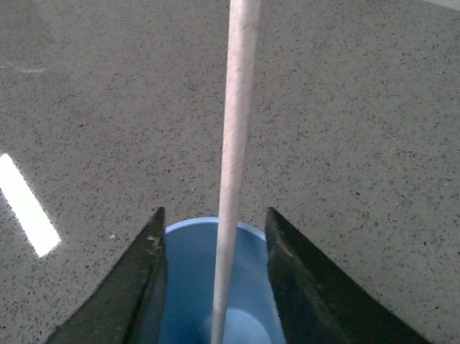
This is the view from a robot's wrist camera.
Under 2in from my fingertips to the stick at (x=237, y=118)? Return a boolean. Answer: True
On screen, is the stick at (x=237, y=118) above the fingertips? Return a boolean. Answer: True
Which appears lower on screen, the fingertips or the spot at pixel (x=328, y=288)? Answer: The spot at pixel (x=328, y=288)
